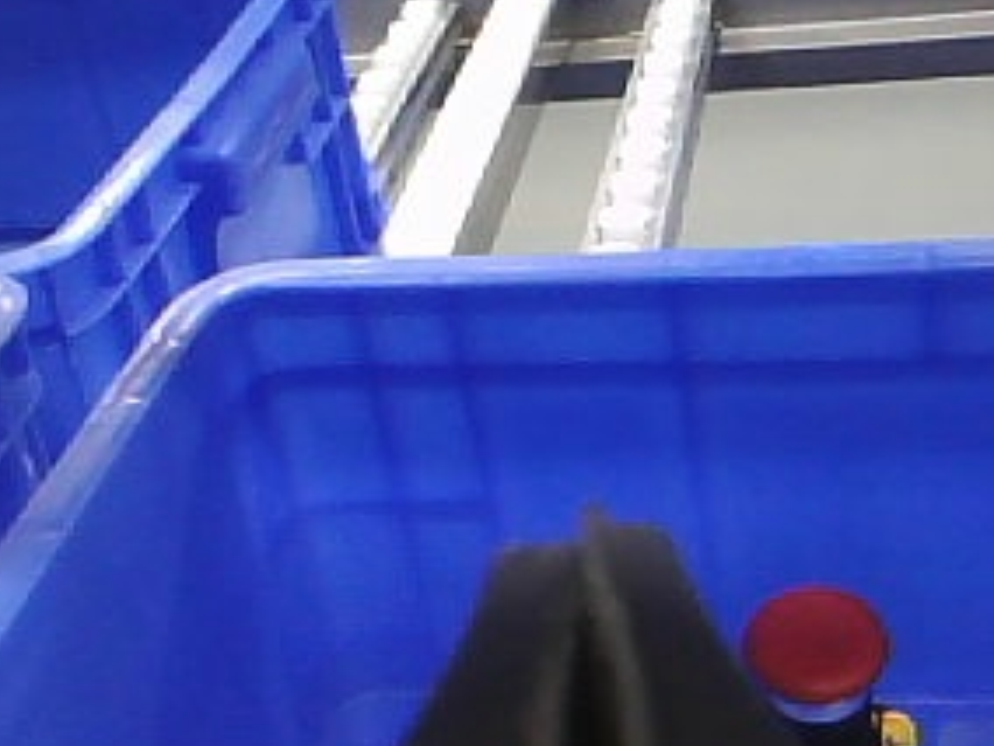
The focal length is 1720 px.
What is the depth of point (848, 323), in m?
0.472
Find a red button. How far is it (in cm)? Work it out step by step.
Location: (820, 646)
Edge pixels: (815, 586), (815, 702)
Apparent size = 702 - 586 = 116 px
Real size ≈ 3.3 cm
Distance = focal length × real size / apparent size = 1720 × 3.3 / 116 = 48.9 cm
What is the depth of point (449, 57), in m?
1.125
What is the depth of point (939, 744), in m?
0.520
